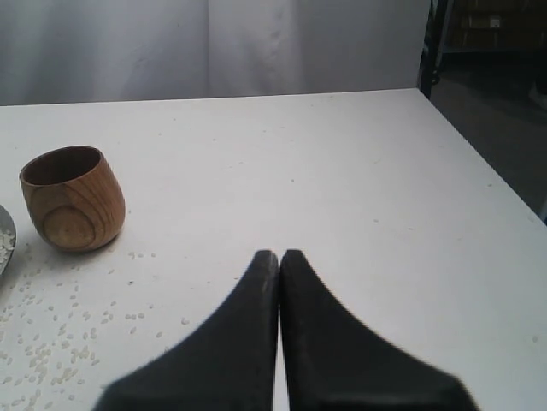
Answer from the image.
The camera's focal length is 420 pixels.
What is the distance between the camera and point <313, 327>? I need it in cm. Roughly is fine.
approx. 7cm

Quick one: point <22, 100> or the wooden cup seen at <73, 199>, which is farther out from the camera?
point <22, 100>

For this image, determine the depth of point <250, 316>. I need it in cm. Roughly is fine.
approx. 8cm

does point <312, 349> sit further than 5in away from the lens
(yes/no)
no

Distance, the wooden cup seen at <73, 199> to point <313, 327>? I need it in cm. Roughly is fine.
approx. 32cm

